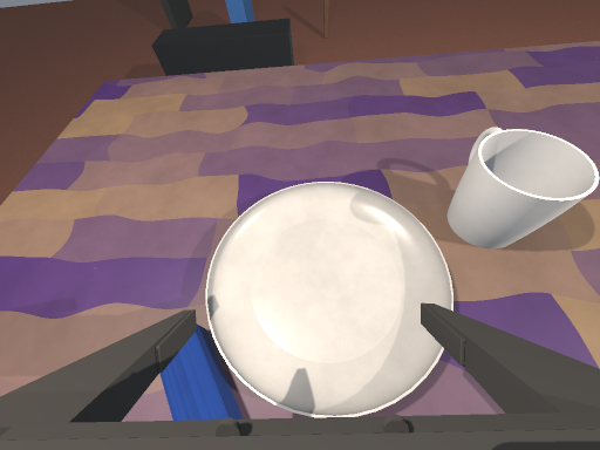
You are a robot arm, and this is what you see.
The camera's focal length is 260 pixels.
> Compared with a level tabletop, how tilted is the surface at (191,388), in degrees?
34 deg
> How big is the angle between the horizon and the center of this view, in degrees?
56 deg
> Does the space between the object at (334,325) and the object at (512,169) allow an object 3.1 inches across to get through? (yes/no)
No
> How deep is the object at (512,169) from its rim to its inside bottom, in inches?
3.4 inches
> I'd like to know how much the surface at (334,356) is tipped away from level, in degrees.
1 deg
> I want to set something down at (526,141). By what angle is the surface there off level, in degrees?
89 deg
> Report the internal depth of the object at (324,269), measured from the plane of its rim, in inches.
1.0 inches
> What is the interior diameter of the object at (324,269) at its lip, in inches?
8.8 inches
